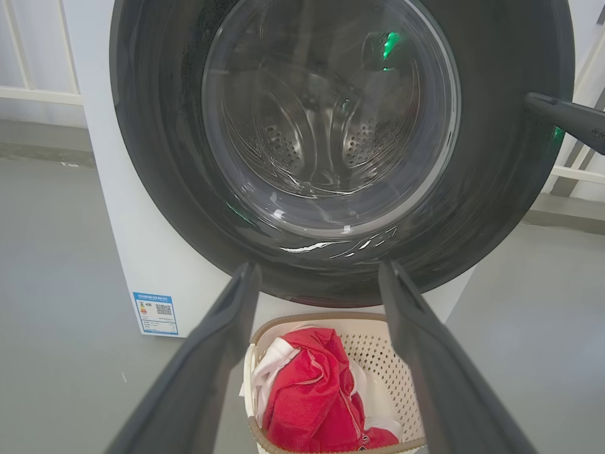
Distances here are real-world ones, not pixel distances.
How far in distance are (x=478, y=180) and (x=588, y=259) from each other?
4.134ft

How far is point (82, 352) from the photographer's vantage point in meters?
0.620

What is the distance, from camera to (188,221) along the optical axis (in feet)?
1.483

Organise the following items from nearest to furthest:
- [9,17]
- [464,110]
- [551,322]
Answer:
1. [464,110]
2. [551,322]
3. [9,17]

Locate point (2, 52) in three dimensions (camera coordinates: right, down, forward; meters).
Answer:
(-1.248, -0.730, 1.305)

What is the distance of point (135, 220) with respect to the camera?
49.5cm

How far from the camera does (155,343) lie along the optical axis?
0.653 m

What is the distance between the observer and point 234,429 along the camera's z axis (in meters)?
0.506

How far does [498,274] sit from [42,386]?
125.4 cm

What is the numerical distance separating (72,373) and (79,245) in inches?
17.84

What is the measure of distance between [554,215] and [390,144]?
4.675ft

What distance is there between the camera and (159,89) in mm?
377

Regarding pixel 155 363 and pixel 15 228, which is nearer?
pixel 155 363

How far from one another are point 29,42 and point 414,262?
67.86 inches

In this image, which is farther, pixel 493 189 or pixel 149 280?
pixel 149 280

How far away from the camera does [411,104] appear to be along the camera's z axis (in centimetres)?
40.4

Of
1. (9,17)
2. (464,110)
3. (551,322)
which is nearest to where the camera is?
(464,110)

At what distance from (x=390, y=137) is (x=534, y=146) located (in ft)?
0.574

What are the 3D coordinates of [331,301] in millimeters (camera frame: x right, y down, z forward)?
(49, 123, 497)

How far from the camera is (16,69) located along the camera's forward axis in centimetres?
133.7

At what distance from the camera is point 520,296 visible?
0.922m

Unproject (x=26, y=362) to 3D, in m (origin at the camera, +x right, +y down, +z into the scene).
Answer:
(-0.533, 0.262, 0.587)

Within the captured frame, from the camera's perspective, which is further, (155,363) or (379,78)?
(155,363)
